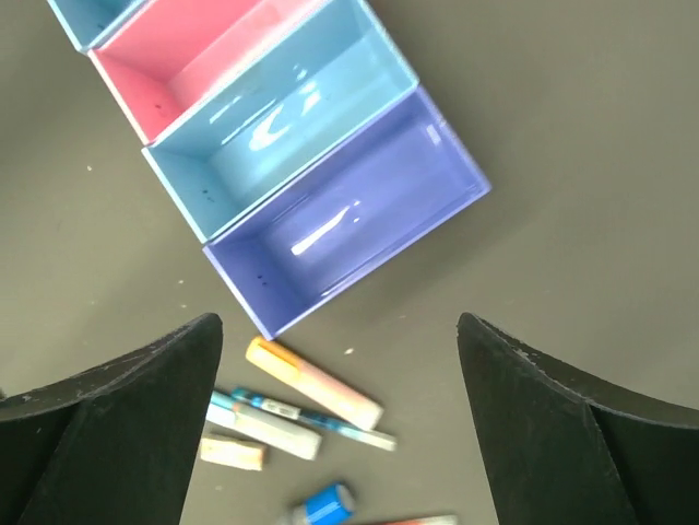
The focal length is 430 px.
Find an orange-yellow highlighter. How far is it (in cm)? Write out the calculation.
Pixel: (270, 356)
Opposite edges: (250, 345), (377, 421)
Span in the image = √((377 − 250)² + (421 − 345)²) = 148 px
Actual span ≈ 11.7 cm
Depth = focal length × actual span / span in the image = 430 × 11.7 / 148 = 34.0 cm
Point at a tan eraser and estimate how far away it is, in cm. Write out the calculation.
Pixel: (216, 448)
Opposite edges: (229, 465), (234, 438)
Span in the image = √((234 − 229)² + (465 − 438)²) = 27 px
Actual span ≈ 2.3 cm
Depth = focal length × actual span / span in the image = 430 × 2.3 / 27 = 36.6 cm
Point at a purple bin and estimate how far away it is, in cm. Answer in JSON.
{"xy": [401, 175], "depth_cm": 31.9}
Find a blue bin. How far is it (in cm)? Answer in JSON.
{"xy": [339, 71], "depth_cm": 31.9}
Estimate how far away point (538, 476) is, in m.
0.09
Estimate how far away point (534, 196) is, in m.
0.31
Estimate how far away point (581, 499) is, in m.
0.07
